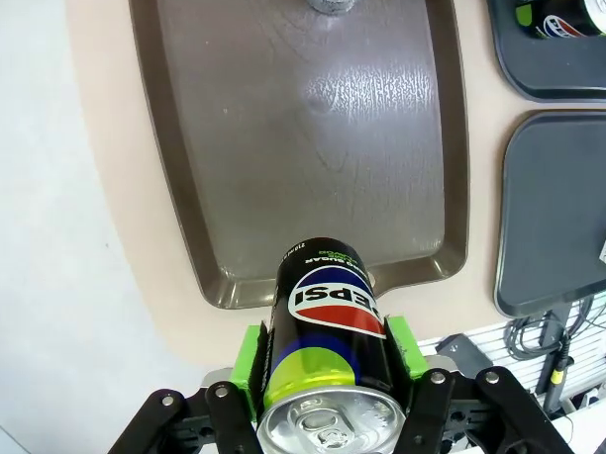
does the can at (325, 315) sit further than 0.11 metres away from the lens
yes
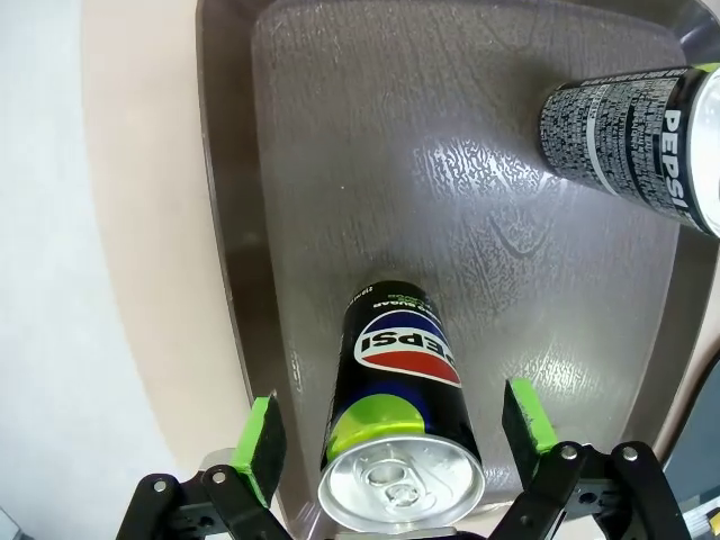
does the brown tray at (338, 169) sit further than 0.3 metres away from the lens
no
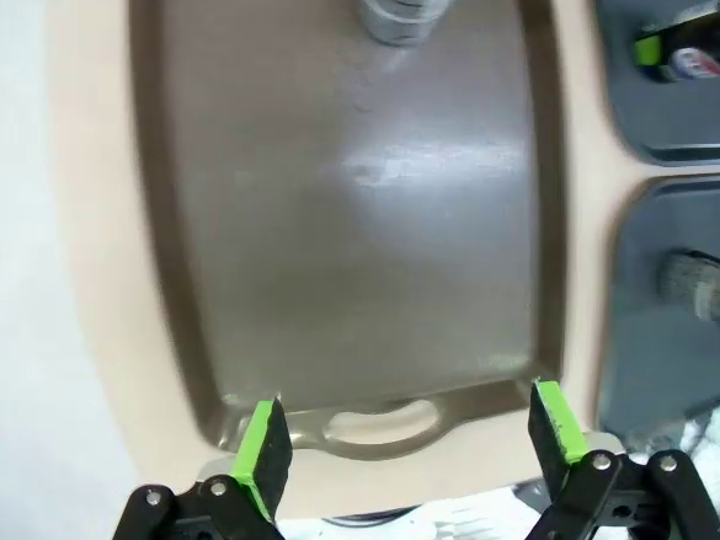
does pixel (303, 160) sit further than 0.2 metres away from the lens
yes
